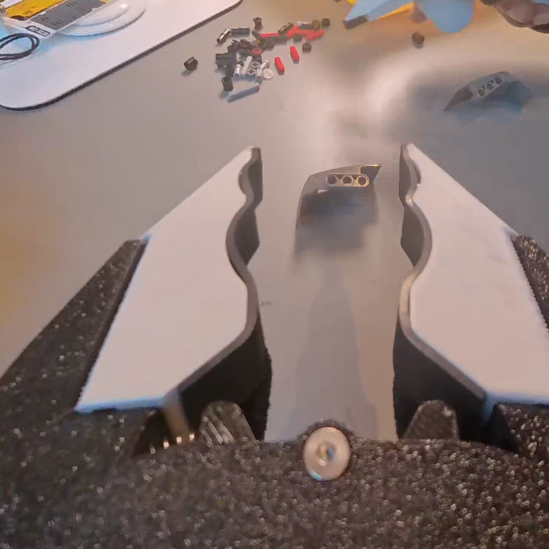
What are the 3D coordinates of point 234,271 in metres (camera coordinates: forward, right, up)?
(0.089, -0.007, 0.002)

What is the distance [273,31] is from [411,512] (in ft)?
1.18

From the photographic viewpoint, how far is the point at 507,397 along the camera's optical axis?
0.06 metres

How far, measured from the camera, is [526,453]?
0.188 feet

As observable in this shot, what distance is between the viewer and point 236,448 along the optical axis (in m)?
0.06

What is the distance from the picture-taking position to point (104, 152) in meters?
0.28

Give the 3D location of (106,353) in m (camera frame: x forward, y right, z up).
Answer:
(0.078, -0.027, -0.011)

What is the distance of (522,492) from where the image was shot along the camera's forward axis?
0.05 m

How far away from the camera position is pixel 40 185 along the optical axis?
0.27 metres

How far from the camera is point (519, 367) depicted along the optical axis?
6.6cm

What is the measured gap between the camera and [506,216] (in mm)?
211

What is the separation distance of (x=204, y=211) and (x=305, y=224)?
0.13 metres

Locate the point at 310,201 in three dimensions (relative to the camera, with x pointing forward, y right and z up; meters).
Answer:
(0.235, 0.022, 0.045)

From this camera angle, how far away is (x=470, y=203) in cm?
9.7
